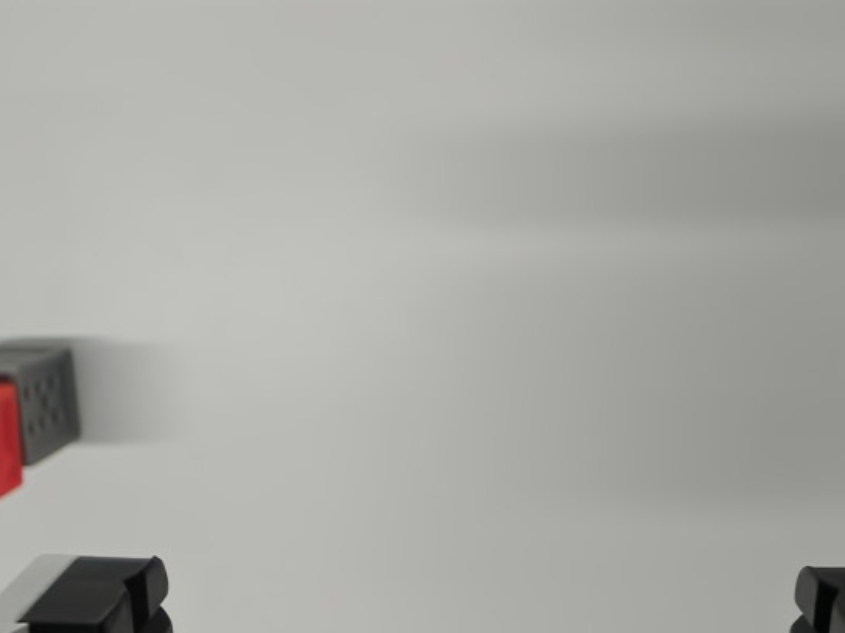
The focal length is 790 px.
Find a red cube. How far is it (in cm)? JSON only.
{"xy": [0, 442], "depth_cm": 39.3}
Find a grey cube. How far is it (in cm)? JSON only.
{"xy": [41, 402], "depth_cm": 42.5}
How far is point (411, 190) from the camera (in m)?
0.432
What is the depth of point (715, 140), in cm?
42.4
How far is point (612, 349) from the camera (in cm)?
44.9
